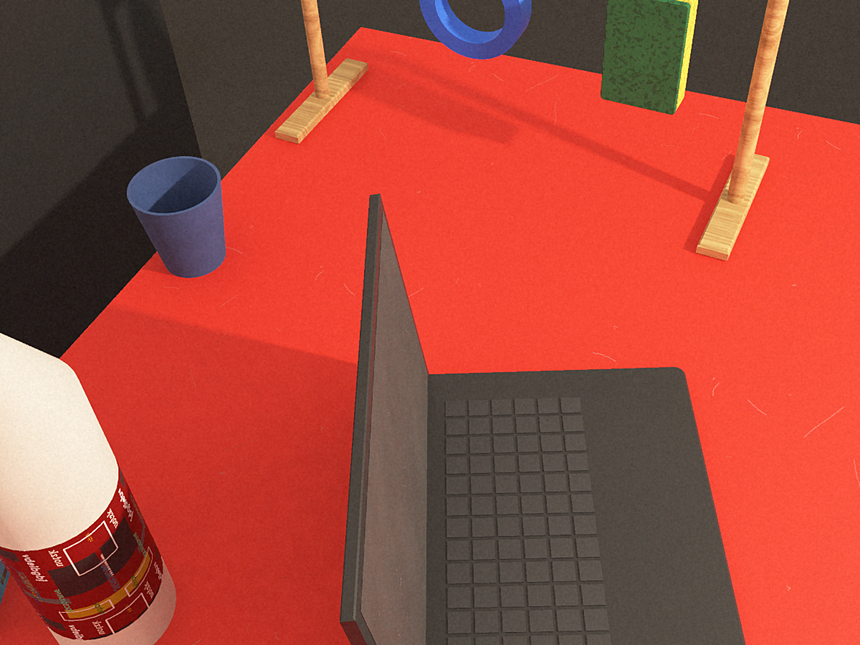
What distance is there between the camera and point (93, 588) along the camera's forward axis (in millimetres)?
639

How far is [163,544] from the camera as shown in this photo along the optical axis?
30.45 inches

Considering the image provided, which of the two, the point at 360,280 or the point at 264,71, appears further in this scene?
the point at 264,71

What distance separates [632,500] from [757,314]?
24.4 centimetres

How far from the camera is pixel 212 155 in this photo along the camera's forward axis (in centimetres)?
228.7

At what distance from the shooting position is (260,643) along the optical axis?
0.71m

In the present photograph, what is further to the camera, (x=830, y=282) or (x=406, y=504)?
(x=830, y=282)

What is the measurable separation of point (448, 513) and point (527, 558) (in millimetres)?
70

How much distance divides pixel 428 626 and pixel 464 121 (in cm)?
61.2

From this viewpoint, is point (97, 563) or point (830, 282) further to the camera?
point (830, 282)

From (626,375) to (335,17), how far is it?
6.756ft

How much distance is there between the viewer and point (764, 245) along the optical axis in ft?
3.17

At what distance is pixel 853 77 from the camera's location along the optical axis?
2370mm

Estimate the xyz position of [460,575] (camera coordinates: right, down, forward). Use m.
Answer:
(0.022, 0.182, 0.728)

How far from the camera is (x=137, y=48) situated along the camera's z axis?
54.97 inches

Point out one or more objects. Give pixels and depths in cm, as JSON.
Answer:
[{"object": "laptop", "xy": [522, 498], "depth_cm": 77.0}]

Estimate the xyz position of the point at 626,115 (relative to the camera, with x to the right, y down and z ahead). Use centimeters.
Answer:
(21.9, -23.0, 112.3)

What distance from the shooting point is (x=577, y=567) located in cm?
72.9
